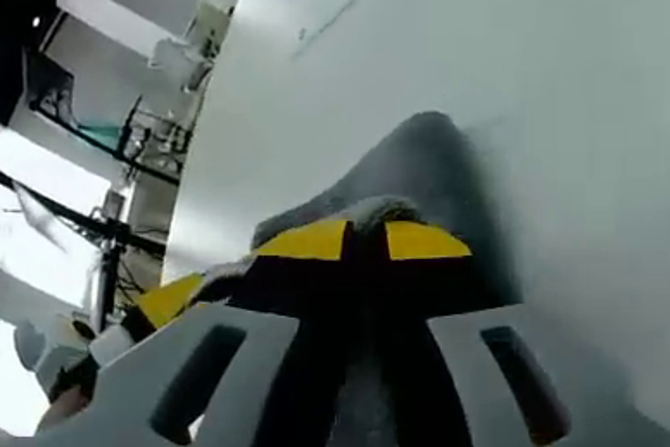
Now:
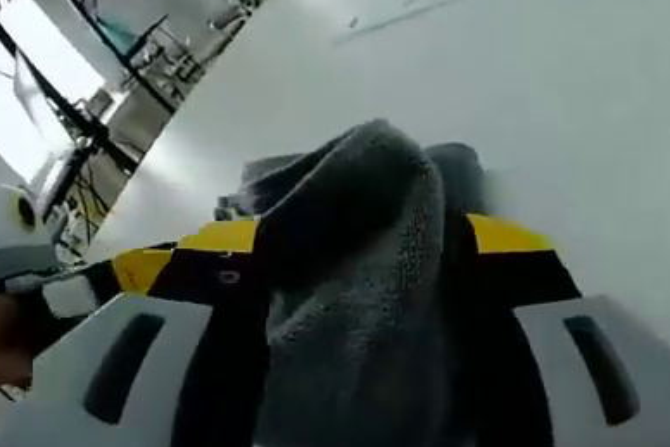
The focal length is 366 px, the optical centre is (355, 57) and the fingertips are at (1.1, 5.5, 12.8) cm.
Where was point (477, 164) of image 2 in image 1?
[452, 124]
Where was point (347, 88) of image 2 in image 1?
[318, 96]
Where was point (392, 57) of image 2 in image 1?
[347, 50]
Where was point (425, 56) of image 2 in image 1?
[374, 37]
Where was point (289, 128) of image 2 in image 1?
[284, 162]
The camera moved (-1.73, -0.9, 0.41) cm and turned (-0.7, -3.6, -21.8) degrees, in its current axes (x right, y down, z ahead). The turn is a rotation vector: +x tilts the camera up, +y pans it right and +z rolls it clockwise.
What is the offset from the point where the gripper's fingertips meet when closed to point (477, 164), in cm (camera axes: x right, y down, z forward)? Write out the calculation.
Match in image 1: (452, 124)
Lens distortion: too large to triangulate
Estimated depth ≈ 18.3 cm
Right of the camera ≈ 6.5 cm
Down from the camera ≈ 5.8 cm
Offset = (right, down, depth) - fingertips = (6.5, 5.8, 18.3) - (1.1, 5.5, 12.8) = (5.4, 0.3, 5.5) cm
Would the fingertips close on that exact spot? no
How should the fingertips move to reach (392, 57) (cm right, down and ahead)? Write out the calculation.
Match in image 1: (347, 50)
Lens distortion: small
Corrected for the turn = (347, 50) rotated by (0.7, 3.6, 21.8) degrees = (373, 47)
Shift in x = 373 - 392 = -19 px
Pixels from centre = 373 - 355 = 18 px
Depth = (focal length × move right - pixels from centre × move ahead) / shift = (366 × (-1.73) - 18 × 0.41) / (-19) = (-633.18 - 7.38) / (-19) = -640.56 / (-19) = 33.7 cm
Right of the camera = (x - centre x) × depth / focal length = (392 - 355) × 33.7 / 366 = 3.4 cm
Down from the camera = (y - centre y) × depth / focal length = (57 - 57) × 33.7 / 366 = 0.0 cm
Offset = (right, down, depth) - fingertips = (3.4, 0.0, 33.7) - (1.1, 5.5, 12.8) = (2.3, -5.5, 20.9) cm
Would the fingertips close on that exact spot? no
